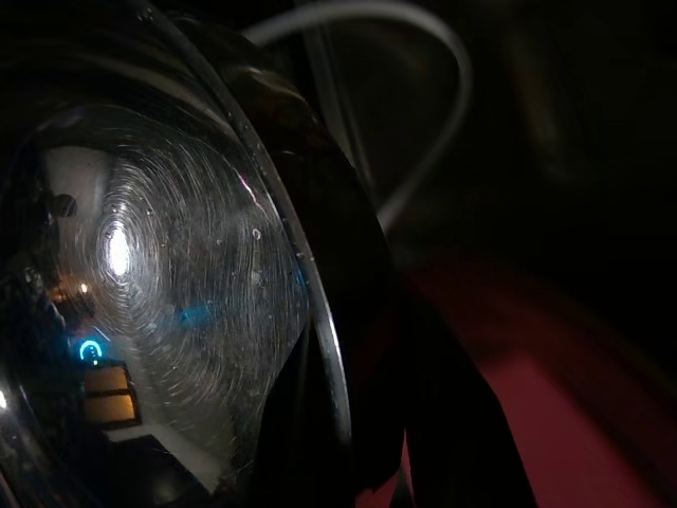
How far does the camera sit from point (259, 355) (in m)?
0.125

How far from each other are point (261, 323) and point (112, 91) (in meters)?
0.077

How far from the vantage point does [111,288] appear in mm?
158

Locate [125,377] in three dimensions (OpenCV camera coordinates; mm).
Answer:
(-82, 47, 161)

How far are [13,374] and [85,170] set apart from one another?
0.285 ft

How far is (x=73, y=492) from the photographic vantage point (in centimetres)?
16.3

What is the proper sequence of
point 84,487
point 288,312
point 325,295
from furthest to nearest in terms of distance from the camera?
point 84,487
point 288,312
point 325,295

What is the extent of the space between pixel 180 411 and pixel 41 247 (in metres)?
0.080

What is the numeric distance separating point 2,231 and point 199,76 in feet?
0.405

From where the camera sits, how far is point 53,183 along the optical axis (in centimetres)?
14.4

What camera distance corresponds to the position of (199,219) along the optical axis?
4.97 inches

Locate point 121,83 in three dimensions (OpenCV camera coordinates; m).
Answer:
(-0.059, -0.046, 0.113)

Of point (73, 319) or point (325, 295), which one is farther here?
point (73, 319)

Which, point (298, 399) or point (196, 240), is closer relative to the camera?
point (298, 399)

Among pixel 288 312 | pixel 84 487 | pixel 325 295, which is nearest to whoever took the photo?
pixel 325 295

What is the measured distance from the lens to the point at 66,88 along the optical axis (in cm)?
12.1

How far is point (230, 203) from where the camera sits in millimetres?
115

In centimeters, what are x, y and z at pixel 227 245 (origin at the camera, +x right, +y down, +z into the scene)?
(-3.2, -0.3, 12.2)

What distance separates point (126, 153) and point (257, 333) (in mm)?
70

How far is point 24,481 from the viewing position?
0.163m

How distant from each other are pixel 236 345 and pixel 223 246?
3.3cm

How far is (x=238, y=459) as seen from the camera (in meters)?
0.132
